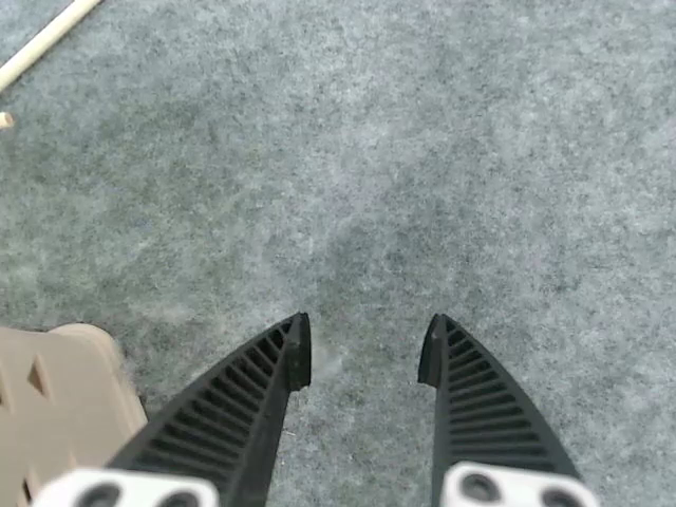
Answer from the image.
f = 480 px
Operator: quick q: the spot at (x=226, y=299) under 400 mm from the cam? (Y/N)
Robot: Y
Operator: Which lies at the greater depth: the spot at (x=203, y=452) or the spot at (x=166, y=63)? Use a full sentence.
Robot: Comparing how far the spot at (x=203, y=452) and the spot at (x=166, y=63) are from the camera, the farther is the spot at (x=166, y=63).
Operator: Give the depth of the spot at (x=424, y=121) relative to the camera. A rough figure will do. Use a full sentence.
Robot: In this image, the depth of the spot at (x=424, y=121) is roughly 191 mm.
Operator: Find the distance between the spot at (x=259, y=223) and the spot at (x=424, y=121). A rough figure will do. Use a full sentence.
Robot: The direct distance between the spot at (x=259, y=223) and the spot at (x=424, y=121) works out to 77 mm.
Operator: How far does the spot at (x=447, y=199) lie from the point of view of this shot? A rough figure will do. Use a full sentence.
Robot: Relative to the camera, the spot at (x=447, y=199) sits at a depth of 184 mm.
Operator: What's the depth to the spot at (x=259, y=223)? A rough figure will do. Use a full sentence.
Robot: The z-distance from the camera to the spot at (x=259, y=223) is 182 mm.
Operator: From the camera, how far is the spot at (x=62, y=16)? A rough figure will do. Use a full sentence.
Robot: Seen from the camera, the spot at (x=62, y=16) lies at a depth of 200 mm.
